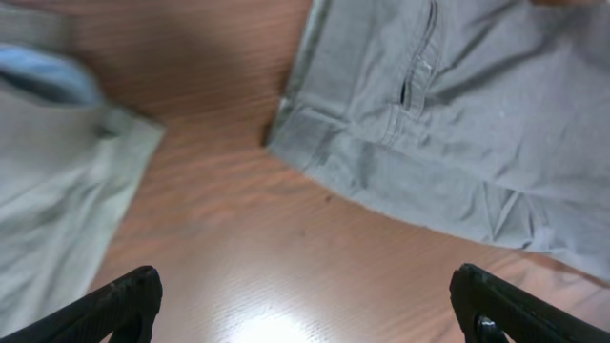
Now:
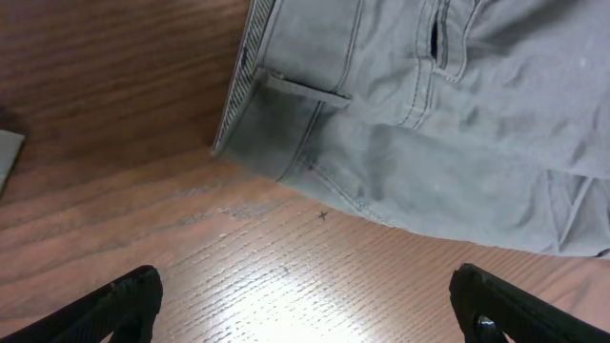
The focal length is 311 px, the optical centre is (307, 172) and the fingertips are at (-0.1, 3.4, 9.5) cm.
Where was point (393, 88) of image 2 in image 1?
[374, 119]
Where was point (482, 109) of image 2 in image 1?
[433, 136]
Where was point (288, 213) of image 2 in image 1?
[306, 196]
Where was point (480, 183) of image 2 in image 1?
[435, 186]
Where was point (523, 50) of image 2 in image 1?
[460, 103]
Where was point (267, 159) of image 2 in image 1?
[297, 156]
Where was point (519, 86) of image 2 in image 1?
[458, 124]
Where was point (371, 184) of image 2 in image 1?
[360, 179]
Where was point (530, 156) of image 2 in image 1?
[466, 170]
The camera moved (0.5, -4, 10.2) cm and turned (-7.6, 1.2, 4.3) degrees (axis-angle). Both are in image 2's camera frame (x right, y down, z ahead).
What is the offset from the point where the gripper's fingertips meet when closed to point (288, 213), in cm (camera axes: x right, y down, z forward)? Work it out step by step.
Same point in image 1: (306, 196)
Lens distortion: small
Without the rotation = (306, 196) rotated by (7.6, -1.2, -4.3) degrees = (300, 155)
Parallax in y = 155 - 213 = -58 px
Pixels from centre = 155 - 172 = -17 px
Depth = (focal length · move down - pixels from centre · move ahead) / parallax = (311 · (-4) - (-17) · 10.2) / (-58) = (-1244 - (-173.4)) / (-58) = -1070.6 / (-58) = 18.5 cm
Right of the camera = (x - centre x) · depth / focal length = (288 - 307) · 18.5 / 311 = -1.1 cm
Down from the camera = (y - centre y) · depth / focal length = (213 - 172) · 18.5 / 311 = 2.4 cm
Offset = (right, down, depth) - fingertips = (-1.1, 2.4, 18.5) - (-0.1, 3.4, 9.5) = (-1.0, -1.0, 9.0) cm
Would closing now pinch that exact spot? no
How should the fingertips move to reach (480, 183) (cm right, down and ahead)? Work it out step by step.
Same point in image 1: (435, 186)
Lens distortion: small
Without the rotation = (435, 186) rotated by (7.6, -1.2, -4.3) degrees = (427, 135)
Parallax in x = 427 - 480 = -53 px
Pixels from centre = 427 - 307 = 120 px
Depth = (focal length · move right - pixels from centre · move ahead) / parallax = (311 · 0.5 - 120 · 10.2) / (-53) = (155.5 - 1224) / (-53) = -1068.5 / (-53) = 20.2 cm
Right of the camera = (x - centre x) · depth / focal length = (480 - 307) · 20.2 / 311 = 11.2 cm
Down from the camera = (y - centre y) · depth / focal length = (183 - 172) · 20.2 / 311 = 0.7 cm
Offset = (right, down, depth) - fingertips = (11.2, 0.7, 20.2) - (-0.1, 3.4, 9.5) = (11.3, -2.7, 10.7) cm
Would closing now pinch that exact spot? no
